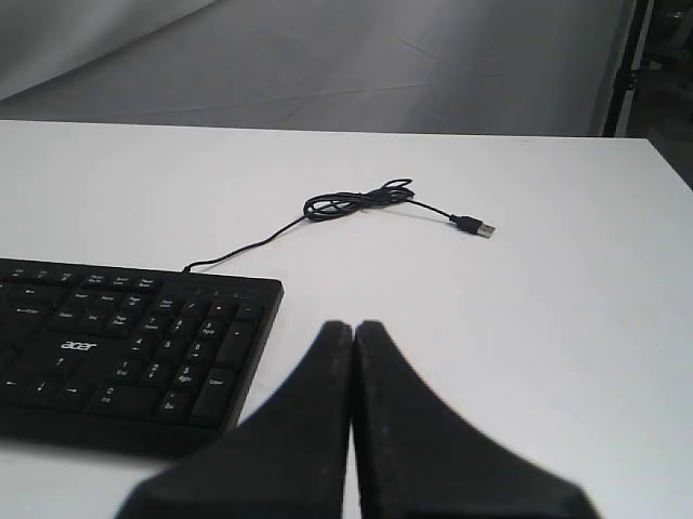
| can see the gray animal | no |
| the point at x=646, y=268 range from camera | 44.8cm |
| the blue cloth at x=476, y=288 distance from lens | blue cloth not visible |
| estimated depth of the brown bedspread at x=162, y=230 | can't see any brown bedspread |
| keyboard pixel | x=131, y=336 |
